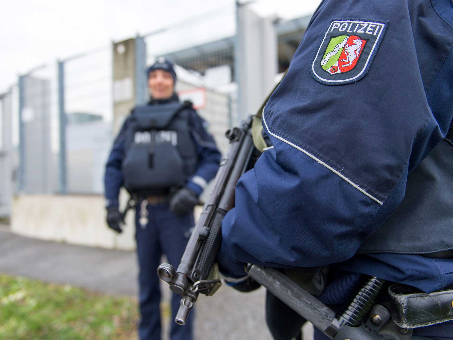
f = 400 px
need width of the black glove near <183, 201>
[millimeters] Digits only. 123
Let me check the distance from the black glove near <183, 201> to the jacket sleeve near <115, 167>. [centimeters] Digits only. 54.2
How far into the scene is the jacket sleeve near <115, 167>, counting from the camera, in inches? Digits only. 92.2
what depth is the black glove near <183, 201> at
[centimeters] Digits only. 205.7
